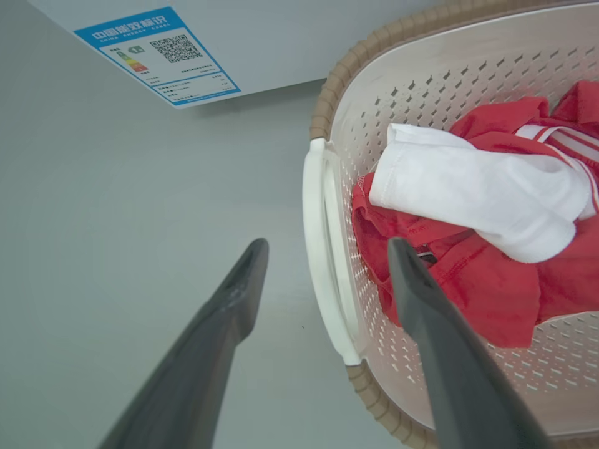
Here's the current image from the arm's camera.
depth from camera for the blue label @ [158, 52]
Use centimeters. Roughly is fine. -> Maybe 24 centimeters.
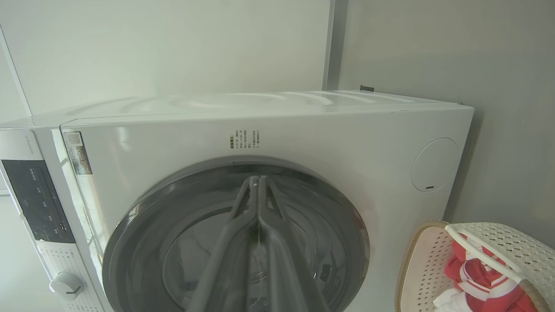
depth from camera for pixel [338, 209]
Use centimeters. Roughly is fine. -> Maybe 42 centimeters.
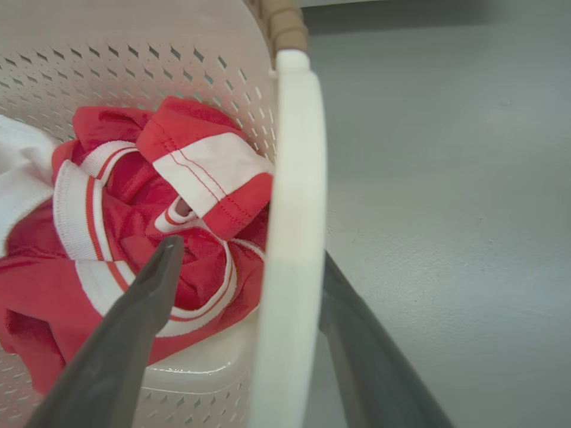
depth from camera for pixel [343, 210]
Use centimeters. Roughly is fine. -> Maybe 22 centimeters.
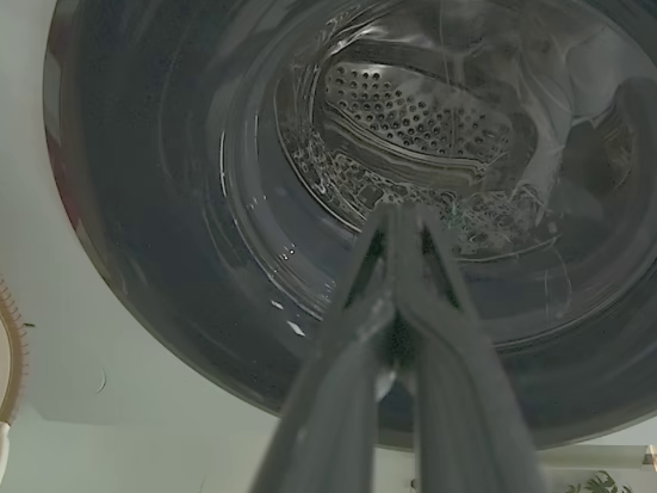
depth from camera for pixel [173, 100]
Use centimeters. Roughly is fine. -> Maybe 36 centimeters.
